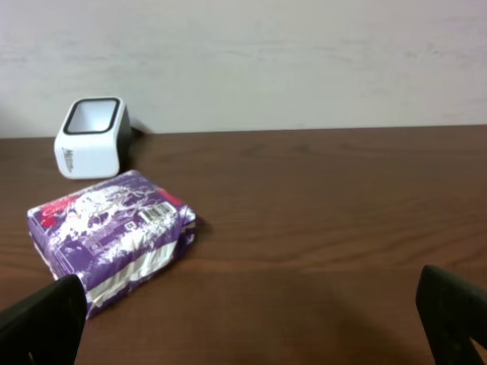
the barcode @ x=160, y=209 z-depth (inches):
12.2
forward distance from fingertips along the tool axis to the purple-and-white packet (inches):
6.5
